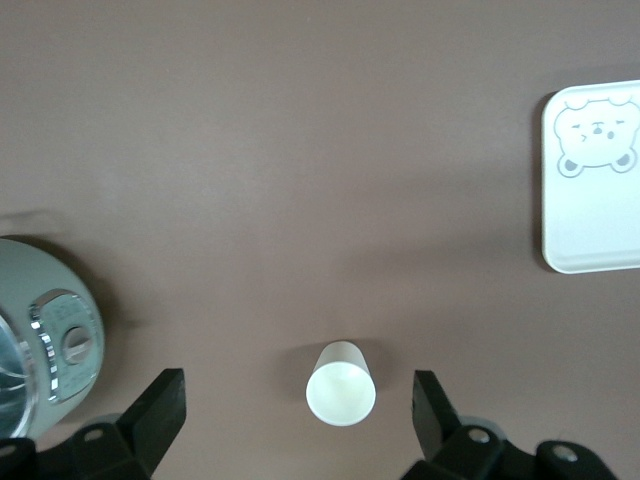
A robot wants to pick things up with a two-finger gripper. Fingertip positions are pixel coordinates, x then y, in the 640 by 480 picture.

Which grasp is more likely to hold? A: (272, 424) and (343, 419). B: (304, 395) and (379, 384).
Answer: B

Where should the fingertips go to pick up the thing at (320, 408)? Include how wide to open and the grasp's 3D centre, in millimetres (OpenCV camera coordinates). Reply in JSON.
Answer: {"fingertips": [[302, 381], [378, 378]], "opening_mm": 90, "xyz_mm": [20, 159, 455]}

